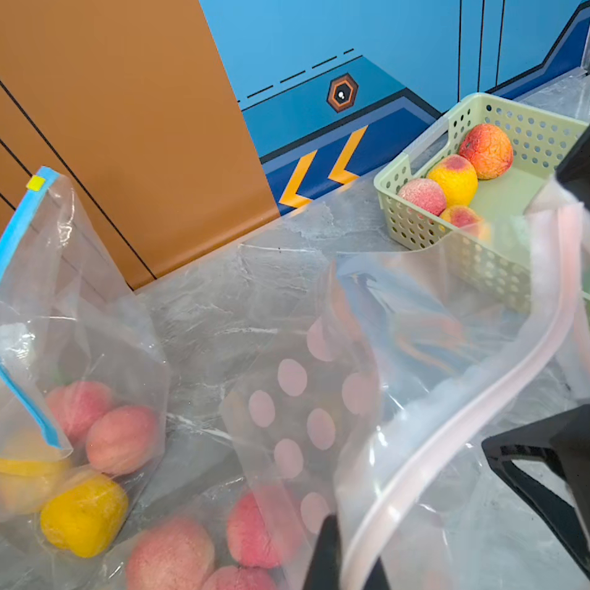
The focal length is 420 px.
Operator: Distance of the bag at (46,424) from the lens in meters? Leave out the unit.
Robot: 0.257
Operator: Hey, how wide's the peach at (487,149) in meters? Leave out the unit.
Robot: 0.053
